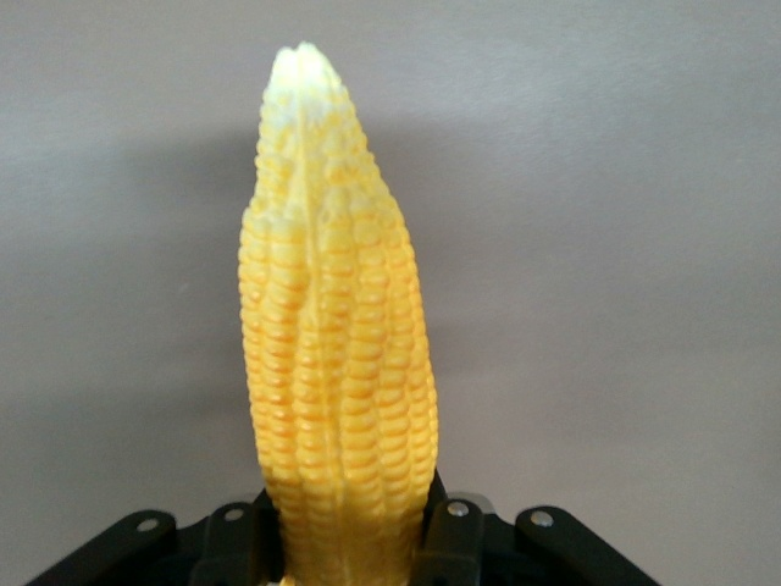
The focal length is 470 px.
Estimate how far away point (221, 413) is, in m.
0.27
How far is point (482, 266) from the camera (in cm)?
23.7
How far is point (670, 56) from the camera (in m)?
0.20
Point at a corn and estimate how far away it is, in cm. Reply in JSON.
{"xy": [339, 381], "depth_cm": 10.5}
